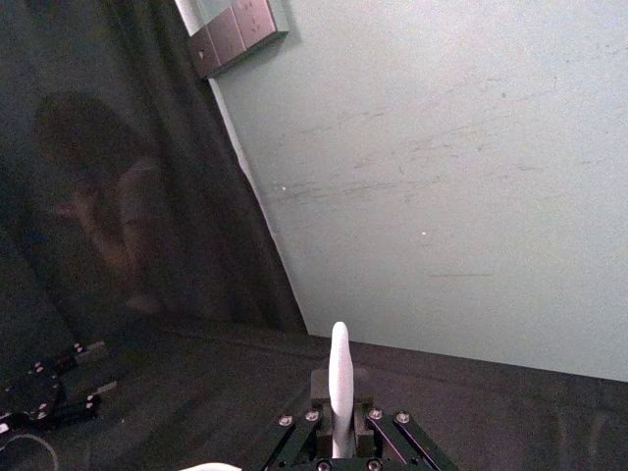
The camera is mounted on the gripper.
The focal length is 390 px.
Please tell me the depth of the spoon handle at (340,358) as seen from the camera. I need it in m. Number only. 0.146
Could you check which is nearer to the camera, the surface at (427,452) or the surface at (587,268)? surface at (427,452)
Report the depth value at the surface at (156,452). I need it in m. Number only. 0.440
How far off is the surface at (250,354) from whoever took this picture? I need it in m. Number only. 0.585
